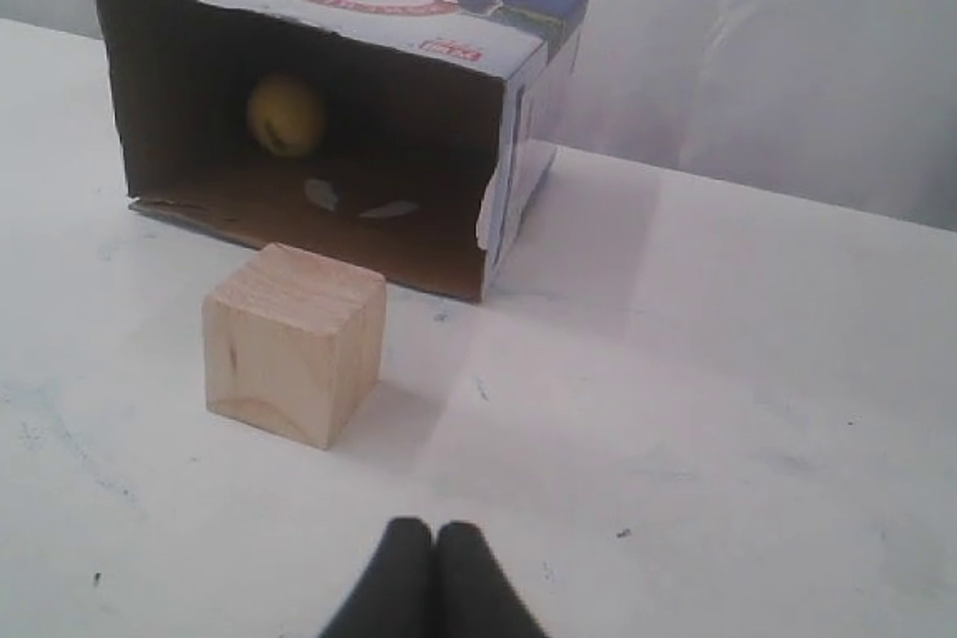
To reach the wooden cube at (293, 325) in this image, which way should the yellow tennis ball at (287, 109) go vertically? down
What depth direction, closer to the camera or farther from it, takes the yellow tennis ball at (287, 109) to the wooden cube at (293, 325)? closer
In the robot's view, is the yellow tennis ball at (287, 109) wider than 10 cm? nope
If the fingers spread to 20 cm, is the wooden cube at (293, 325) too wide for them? nope
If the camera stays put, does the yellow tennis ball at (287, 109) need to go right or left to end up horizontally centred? right
